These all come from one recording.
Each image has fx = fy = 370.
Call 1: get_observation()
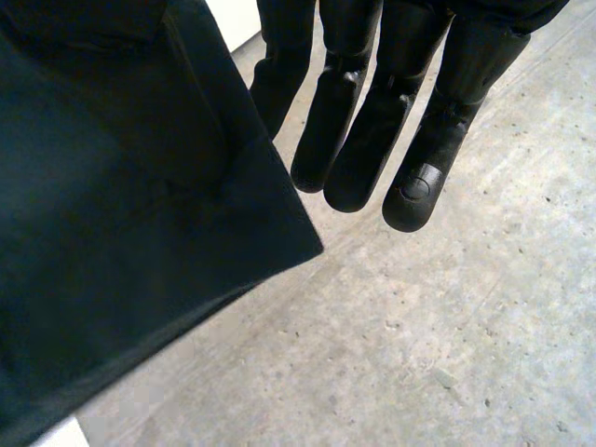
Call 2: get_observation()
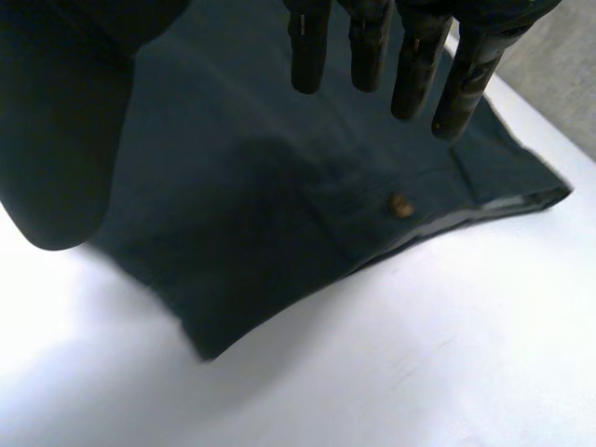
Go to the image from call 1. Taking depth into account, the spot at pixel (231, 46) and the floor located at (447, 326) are 83.0 centimetres apart.
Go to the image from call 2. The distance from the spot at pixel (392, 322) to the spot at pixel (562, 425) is 11.7 centimetres.
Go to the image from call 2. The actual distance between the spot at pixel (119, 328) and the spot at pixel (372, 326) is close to 12.8 centimetres.
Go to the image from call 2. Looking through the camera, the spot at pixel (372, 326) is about 20.3 centimetres away.
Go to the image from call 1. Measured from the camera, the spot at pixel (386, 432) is 60.8 centimetres away.
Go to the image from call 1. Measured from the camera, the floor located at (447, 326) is 64.9 centimetres away.
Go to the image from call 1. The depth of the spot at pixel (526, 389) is 59.6 centimetres.
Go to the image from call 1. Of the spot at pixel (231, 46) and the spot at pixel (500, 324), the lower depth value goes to the spot at pixel (500, 324).
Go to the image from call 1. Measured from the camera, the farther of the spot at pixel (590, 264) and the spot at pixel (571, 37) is the spot at pixel (571, 37).
